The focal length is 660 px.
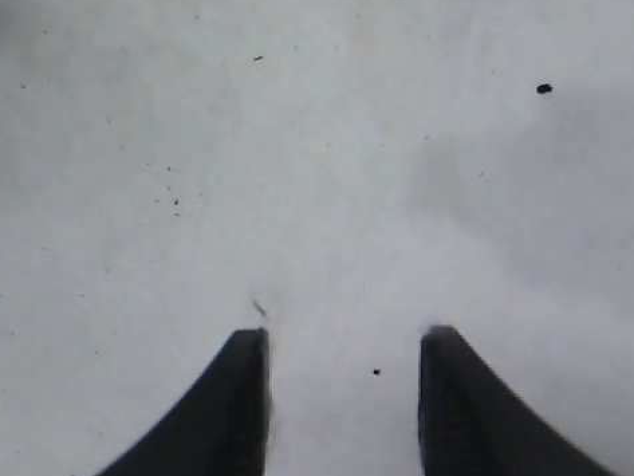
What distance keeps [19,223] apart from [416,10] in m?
0.16

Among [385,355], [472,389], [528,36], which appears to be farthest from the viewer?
[385,355]

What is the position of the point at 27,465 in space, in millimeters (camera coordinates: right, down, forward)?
(-106, 83, 255)

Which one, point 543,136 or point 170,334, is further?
point 170,334

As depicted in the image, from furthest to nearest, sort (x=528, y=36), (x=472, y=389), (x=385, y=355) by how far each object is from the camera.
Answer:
(x=385, y=355)
(x=528, y=36)
(x=472, y=389)

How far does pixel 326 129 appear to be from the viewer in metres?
0.21

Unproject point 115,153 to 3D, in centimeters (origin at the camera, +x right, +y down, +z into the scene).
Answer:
(-7.1, -3.0, 23.2)

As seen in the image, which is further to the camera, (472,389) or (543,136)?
(543,136)

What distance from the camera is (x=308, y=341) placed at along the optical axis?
0.732ft

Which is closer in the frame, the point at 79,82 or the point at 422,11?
the point at 422,11

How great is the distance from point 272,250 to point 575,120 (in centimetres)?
10.5

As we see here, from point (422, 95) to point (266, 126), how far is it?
5.3 cm

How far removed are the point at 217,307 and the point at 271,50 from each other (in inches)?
3.53

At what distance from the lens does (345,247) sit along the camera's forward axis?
0.22m

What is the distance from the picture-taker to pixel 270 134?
8.57 inches

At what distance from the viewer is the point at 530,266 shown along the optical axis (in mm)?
203

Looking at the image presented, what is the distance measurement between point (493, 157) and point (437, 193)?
21 millimetres

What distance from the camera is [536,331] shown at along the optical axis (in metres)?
0.20

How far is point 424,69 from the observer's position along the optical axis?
7.98 inches

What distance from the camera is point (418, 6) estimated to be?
0.659ft

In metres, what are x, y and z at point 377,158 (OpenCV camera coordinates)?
(0.020, -0.026, 0.210)

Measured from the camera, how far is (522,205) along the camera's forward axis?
0.20 m

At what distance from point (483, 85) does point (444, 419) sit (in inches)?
5.03
